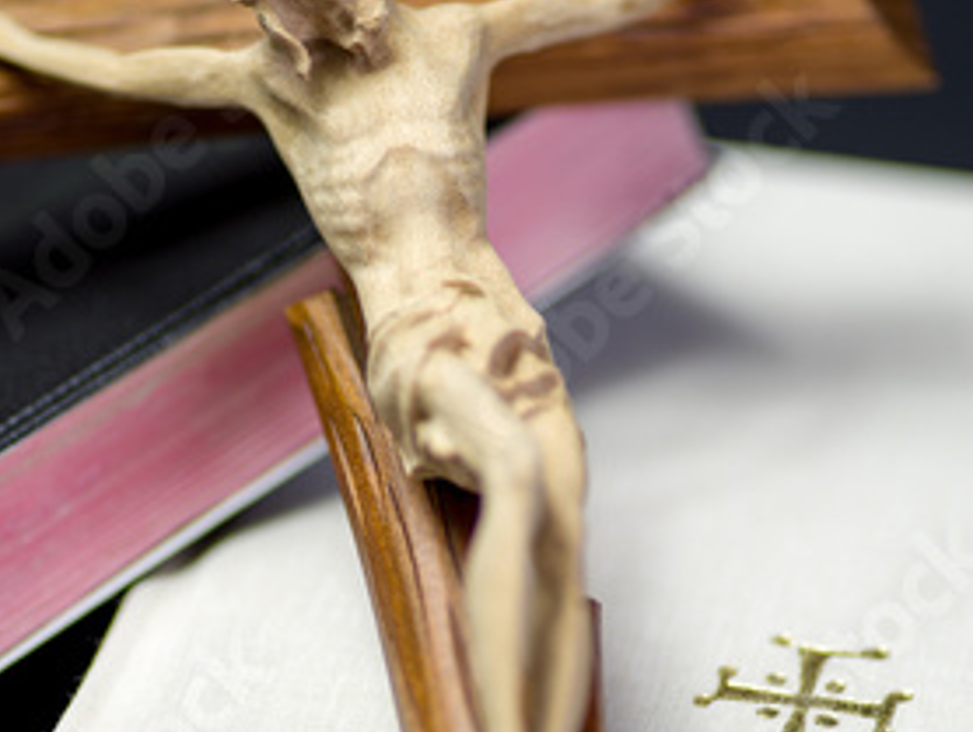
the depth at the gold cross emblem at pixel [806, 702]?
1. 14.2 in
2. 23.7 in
1
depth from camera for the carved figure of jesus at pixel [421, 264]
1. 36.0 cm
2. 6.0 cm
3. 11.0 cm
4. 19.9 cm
1
